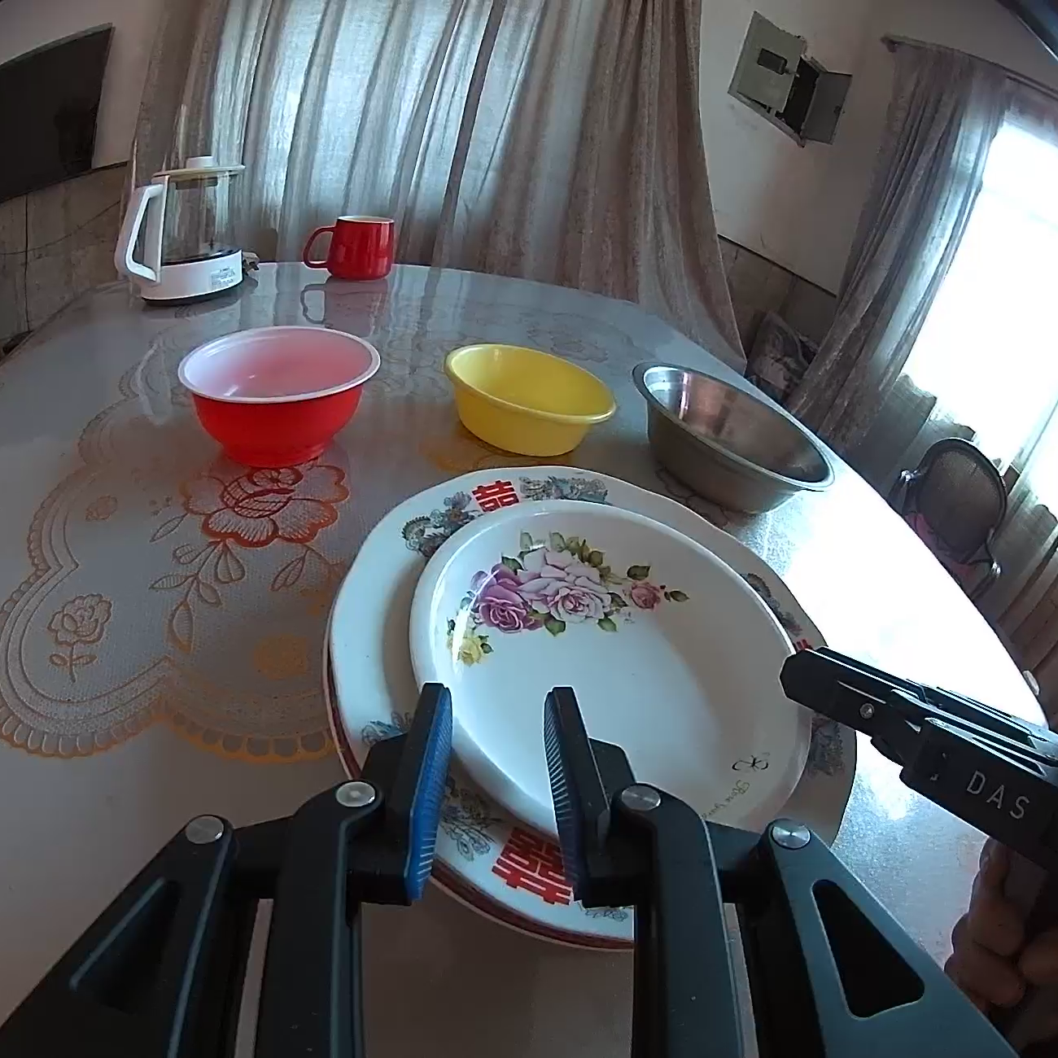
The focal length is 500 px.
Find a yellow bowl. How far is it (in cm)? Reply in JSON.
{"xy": [512, 376], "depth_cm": 35.0}
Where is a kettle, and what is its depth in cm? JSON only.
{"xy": [191, 259], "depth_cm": 40.0}
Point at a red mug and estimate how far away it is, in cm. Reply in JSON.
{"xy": [363, 240], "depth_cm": 53.3}
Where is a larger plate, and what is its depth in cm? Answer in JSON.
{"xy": [494, 861], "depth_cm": 10.4}
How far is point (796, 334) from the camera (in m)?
2.083
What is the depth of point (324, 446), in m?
0.268
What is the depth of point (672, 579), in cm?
20.8
